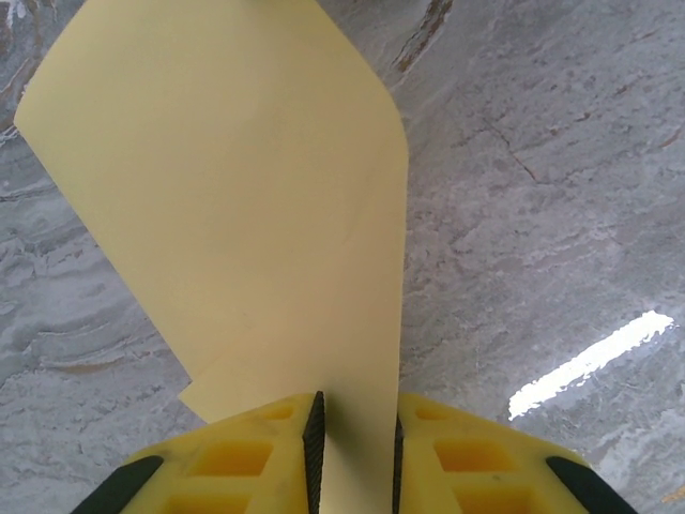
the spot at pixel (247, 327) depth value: 117 millimeters
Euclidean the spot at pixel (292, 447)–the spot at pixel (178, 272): 72 millimeters
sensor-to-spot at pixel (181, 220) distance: 119 millimeters
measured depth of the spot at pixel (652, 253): 103 millimeters
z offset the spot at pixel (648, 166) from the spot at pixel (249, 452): 32 millimeters
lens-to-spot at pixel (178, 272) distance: 120 millimeters
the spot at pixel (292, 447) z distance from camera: 66 millimeters
